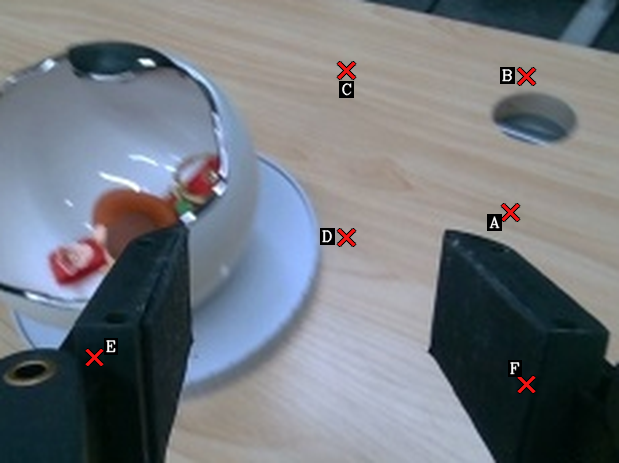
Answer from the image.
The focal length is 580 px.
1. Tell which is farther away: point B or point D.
point B
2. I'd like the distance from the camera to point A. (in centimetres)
32.9
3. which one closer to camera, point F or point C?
point F
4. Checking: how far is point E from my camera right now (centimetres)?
7.1
